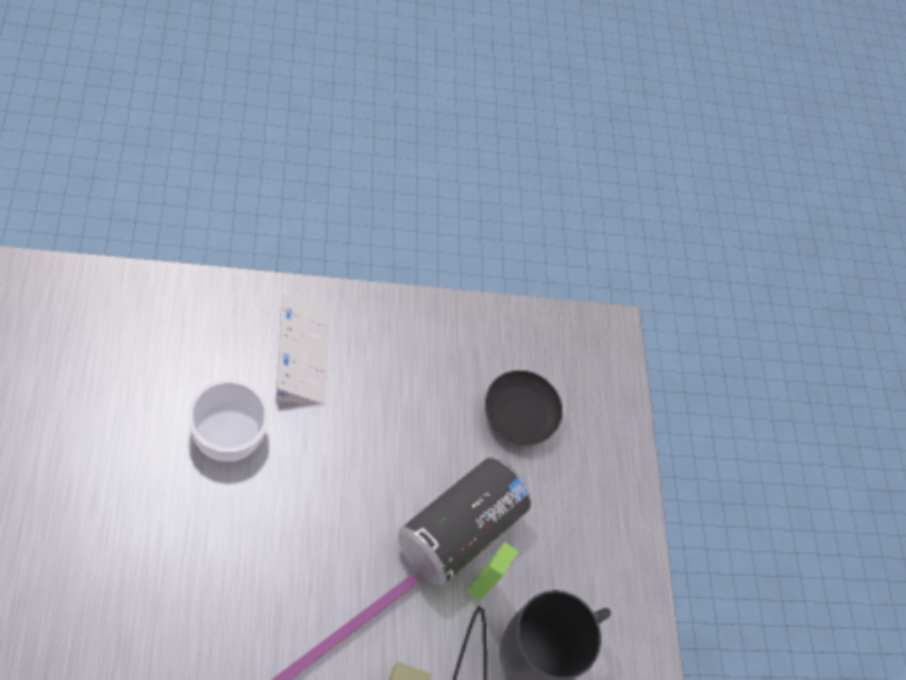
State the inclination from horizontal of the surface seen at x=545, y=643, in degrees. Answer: About 0°.
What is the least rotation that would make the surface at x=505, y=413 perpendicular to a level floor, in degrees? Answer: About 90°.
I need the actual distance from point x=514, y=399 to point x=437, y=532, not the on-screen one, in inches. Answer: About 8 inches.
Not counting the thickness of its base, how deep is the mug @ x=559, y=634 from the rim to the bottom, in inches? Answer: About 3 inches.
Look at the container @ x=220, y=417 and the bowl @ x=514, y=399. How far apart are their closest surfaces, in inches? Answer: About 9 inches.
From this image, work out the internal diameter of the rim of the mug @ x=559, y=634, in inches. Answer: About 3 inches.
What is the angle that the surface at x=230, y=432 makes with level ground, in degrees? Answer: About 0°.
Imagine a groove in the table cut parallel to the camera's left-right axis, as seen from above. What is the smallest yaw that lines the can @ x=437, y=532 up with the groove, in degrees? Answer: About 42°.
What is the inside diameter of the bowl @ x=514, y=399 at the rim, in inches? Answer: About 3 inches.
